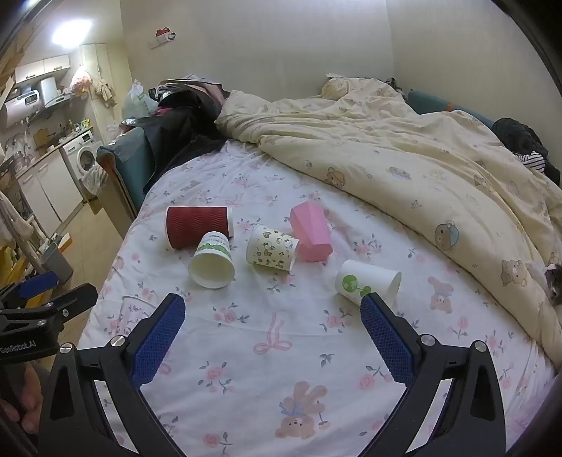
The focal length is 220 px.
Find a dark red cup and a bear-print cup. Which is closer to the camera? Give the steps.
Dark red cup: pixel (186, 226), depth: about 37.7 cm
Bear-print cup: pixel (272, 248), depth: about 32.6 cm
Comparison: 32.6 < 37.7
Answer: bear-print cup
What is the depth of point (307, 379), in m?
0.22
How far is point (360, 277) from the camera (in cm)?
26.4
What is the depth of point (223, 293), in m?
0.33
